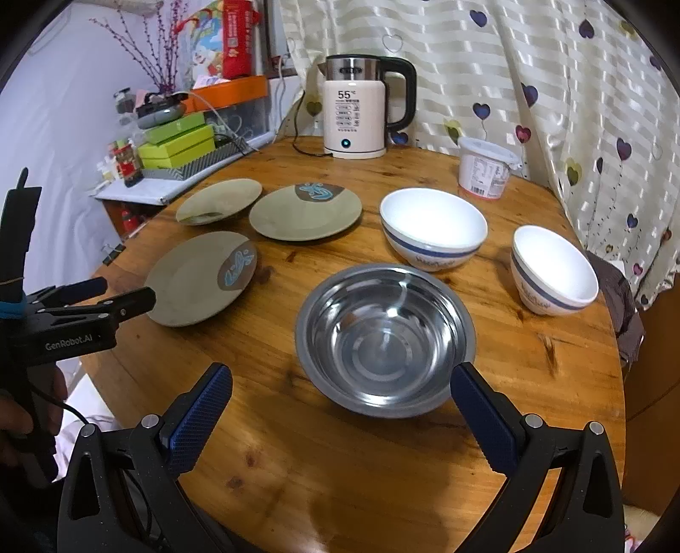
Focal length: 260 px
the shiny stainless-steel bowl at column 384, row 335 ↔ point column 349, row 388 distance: 0.057 m
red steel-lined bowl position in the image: no red steel-lined bowl in view
